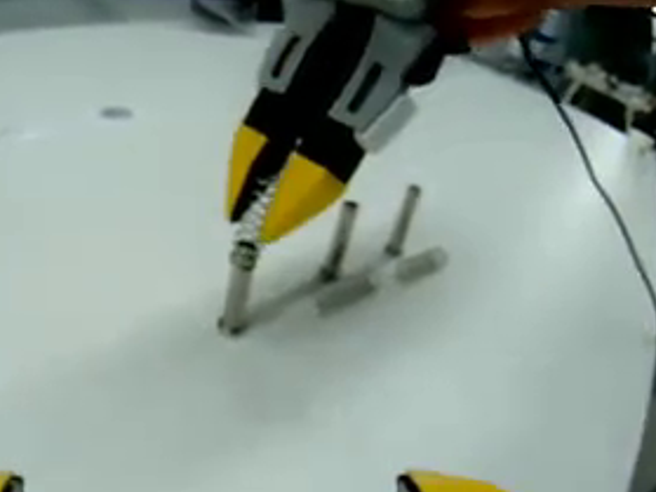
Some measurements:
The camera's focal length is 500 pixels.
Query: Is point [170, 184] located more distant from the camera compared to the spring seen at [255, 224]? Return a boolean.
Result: true
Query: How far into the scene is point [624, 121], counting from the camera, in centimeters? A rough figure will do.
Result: The camera is 501 centimeters from point [624, 121].
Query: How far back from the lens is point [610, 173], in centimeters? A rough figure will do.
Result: Roughly 91 centimeters.
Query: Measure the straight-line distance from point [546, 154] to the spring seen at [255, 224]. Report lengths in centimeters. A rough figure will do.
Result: Roughly 77 centimeters.
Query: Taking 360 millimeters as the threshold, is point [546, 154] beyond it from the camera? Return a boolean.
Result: true
